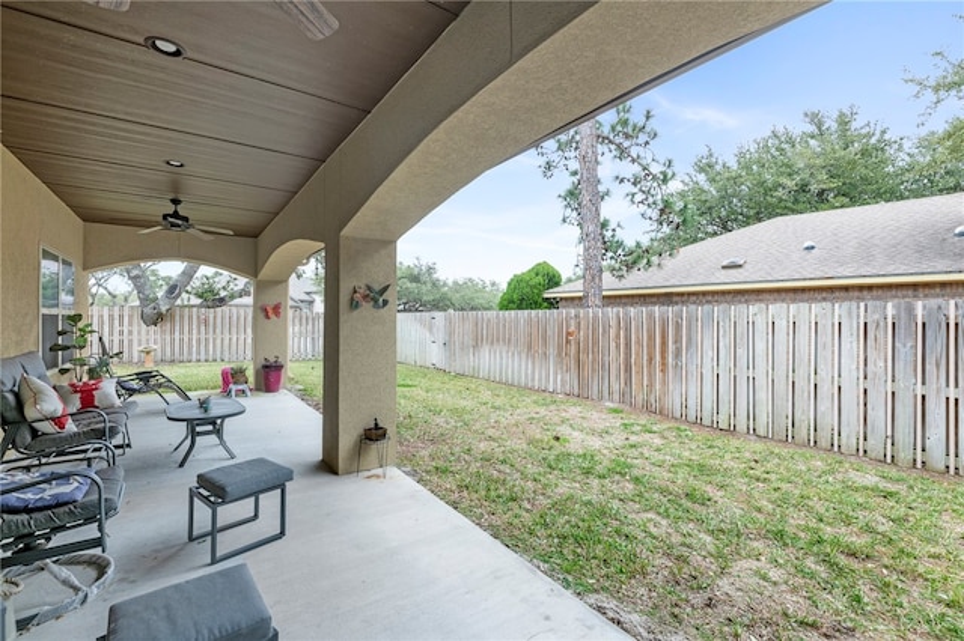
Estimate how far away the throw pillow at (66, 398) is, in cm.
453.5
